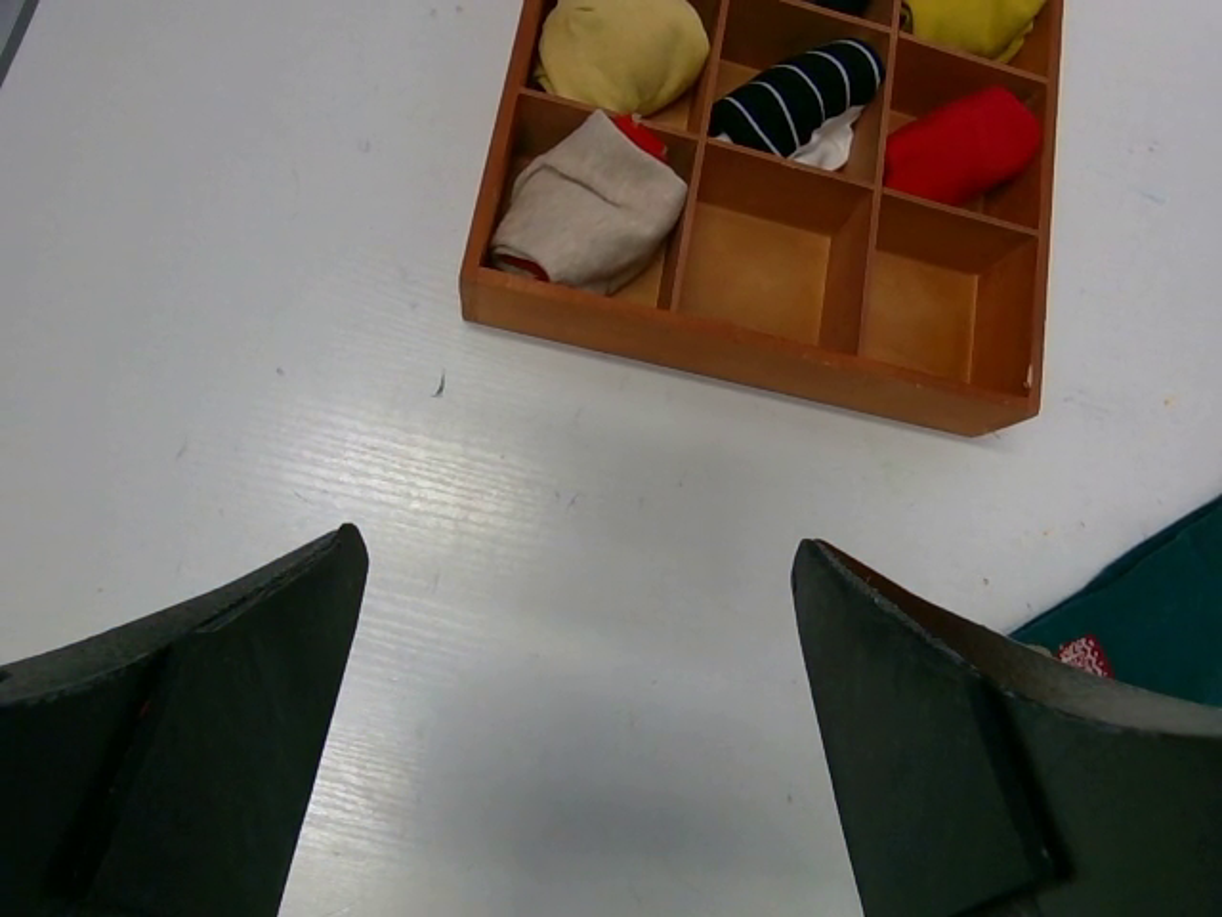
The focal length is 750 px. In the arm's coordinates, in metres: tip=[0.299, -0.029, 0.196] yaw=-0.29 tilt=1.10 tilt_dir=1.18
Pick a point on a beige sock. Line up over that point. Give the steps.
Beige sock: pixel (596, 205)
Spot straight below the gripper: (517, 591)
Offset right in the image ≈ 0.024 m
Offset up in the image ≈ 0.158 m
Image right, in the arm's axes = (cos(yaw), sin(yaw)) = (cos(-0.29), sin(-0.29)) = (0.958, -0.286)
Image up, in the arm's axes = (-sin(yaw), cos(yaw)) = (0.286, 0.958)
Move = offset right * image right + offset up * image up = 0.024 * (0.958, -0.286) + 0.158 * (0.286, 0.958) = (0.068, 0.144) m
New position = tip + move = (0.299, -0.029) + (0.068, 0.144) = (0.367, 0.115) m
Length of the move = sqrt(0.068^2 + 0.144^2) = 0.159 m
Lined up before moving (within 0.02 m)? 0.159 >= 0.02, so no
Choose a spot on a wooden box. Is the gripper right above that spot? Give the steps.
Wooden box: pixel (829, 287)
Spot straight below the gripper: (517, 591)
Offset right in the image ≈ 0.146 m
Offset up in the image ≈ 0.150 m
Image right, in the arm's axes = (cos(yaw), sin(yaw)) = (cos(-0.29), sin(-0.29)) = (0.958, -0.286)
Image up, in the arm's axes = (-sin(yaw), cos(yaw)) = (0.286, 0.958)
Move = offset right * image right + offset up * image up = 0.146 * (0.958, -0.286) + 0.150 * (0.286, 0.958) = (0.183, 0.102) m
New position = tip + move = (0.299, -0.029) + (0.183, 0.102) = (0.482, 0.073) m
Length of the move = sqrt(0.183^2 + 0.102^2) = 0.210 m
Lined up (within 0.02 m)? 0.210 >= 0.02, so no
